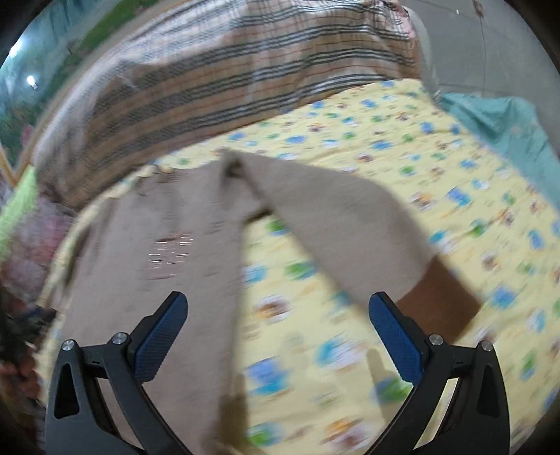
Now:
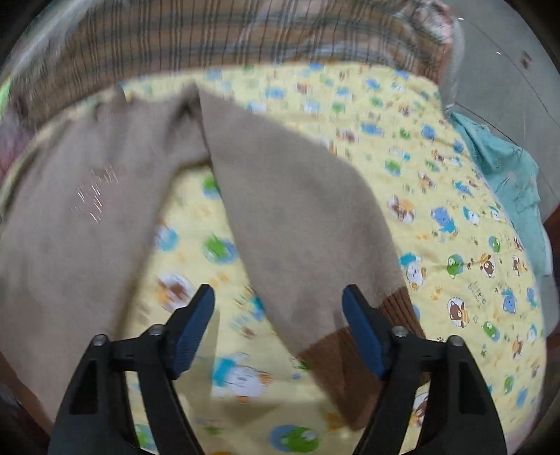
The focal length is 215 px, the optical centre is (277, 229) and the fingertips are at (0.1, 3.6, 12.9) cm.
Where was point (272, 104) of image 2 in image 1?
[296, 148]
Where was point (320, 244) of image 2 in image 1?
[372, 245]
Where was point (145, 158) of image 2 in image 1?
[207, 217]
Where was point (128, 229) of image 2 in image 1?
[216, 275]
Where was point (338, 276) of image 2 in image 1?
[390, 263]
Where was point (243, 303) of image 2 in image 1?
[329, 300]
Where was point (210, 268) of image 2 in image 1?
[297, 284]
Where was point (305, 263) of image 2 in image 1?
[366, 261]
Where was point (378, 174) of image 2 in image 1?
[398, 179]
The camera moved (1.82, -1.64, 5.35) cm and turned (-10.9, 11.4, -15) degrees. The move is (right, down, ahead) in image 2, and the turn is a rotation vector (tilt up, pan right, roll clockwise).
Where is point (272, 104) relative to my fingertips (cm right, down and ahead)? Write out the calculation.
Match in image 1: (296, 148)
Lens distortion: too large to triangulate
Depth by eye: about 27.0 cm
Right of the camera: about -0.7 cm
Down from the camera: about -18.0 cm
From the fingertips = (right, down, depth) - fingertips = (-0.7, -18.0, 27.0) - (0.1, 3.6, 12.9) = (-0.8, -21.6, 14.1) cm
Is that point where the fingertips would close? no
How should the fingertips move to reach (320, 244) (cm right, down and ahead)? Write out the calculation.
Match in image 1: (372, 245)
Lens distortion: too large to triangulate
Depth by eye: about 15.5 cm
Right of the camera = (x - centre x) * depth / focal length = (320 - 277) * 15.5 / 215 = 3.1 cm
Down from the camera = (y - centre y) * depth / focal length = (244 - 229) * 15.5 / 215 = 1.1 cm
From the fingertips = (right, down, depth) - fingertips = (3.1, 1.1, 15.5) - (0.1, 3.6, 12.9) = (3.0, -2.5, 2.6) cm
Is that point where the fingertips would close? no
